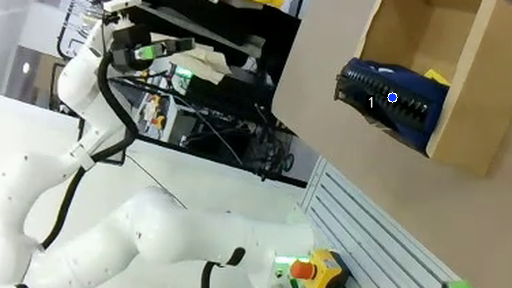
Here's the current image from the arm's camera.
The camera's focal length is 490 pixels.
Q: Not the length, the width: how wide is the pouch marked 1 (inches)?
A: 2.8 inches.
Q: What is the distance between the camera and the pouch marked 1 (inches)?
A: 20.4 inches.
